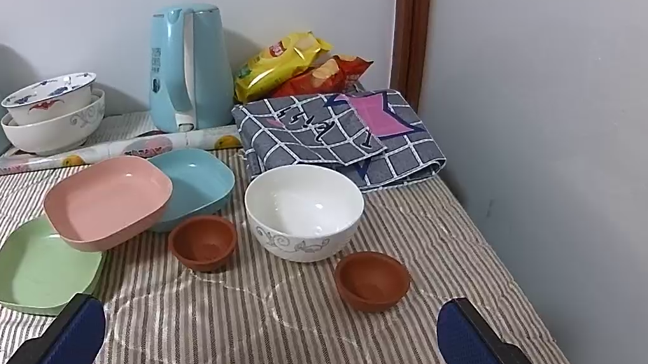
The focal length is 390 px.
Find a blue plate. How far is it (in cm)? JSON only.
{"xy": [201, 181], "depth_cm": 51.4}
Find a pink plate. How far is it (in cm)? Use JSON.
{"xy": [116, 198], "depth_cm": 44.2}
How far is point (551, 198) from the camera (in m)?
0.434
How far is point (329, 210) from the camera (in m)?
0.432
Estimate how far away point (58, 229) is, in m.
0.369
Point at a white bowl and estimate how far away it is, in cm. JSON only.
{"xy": [303, 210], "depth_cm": 44.3}
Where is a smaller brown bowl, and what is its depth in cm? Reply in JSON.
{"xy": [371, 282], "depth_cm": 37.0}
